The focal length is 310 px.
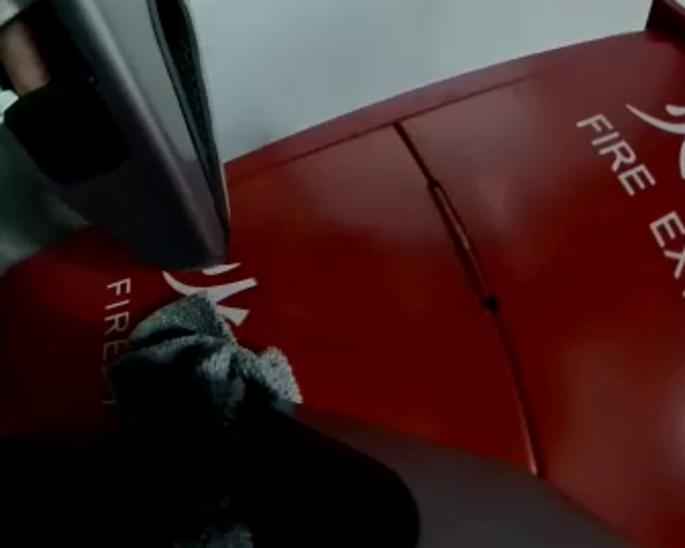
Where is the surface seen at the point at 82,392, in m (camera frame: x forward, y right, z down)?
(0.119, -0.130, 0.068)

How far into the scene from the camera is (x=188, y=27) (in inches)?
2.68

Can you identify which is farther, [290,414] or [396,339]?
[396,339]

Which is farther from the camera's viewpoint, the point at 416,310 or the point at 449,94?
the point at 449,94

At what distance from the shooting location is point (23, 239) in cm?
20.5

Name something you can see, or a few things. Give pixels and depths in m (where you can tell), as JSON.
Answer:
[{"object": "red box", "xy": [557, 267]}, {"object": "cloth", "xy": [200, 369], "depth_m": 0.101}]

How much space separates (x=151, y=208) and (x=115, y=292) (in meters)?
0.118

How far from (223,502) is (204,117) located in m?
0.130

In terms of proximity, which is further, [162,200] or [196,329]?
[196,329]

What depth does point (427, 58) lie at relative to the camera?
362 millimetres

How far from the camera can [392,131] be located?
0.469 feet

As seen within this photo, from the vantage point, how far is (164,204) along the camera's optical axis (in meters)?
0.057

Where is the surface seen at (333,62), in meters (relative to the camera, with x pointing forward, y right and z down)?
(0.330, 0.004, -0.250)

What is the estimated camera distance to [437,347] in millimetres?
109

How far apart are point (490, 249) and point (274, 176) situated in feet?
0.327

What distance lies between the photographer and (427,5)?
298 millimetres

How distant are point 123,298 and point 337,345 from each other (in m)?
0.115

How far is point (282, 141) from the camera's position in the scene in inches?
6.00
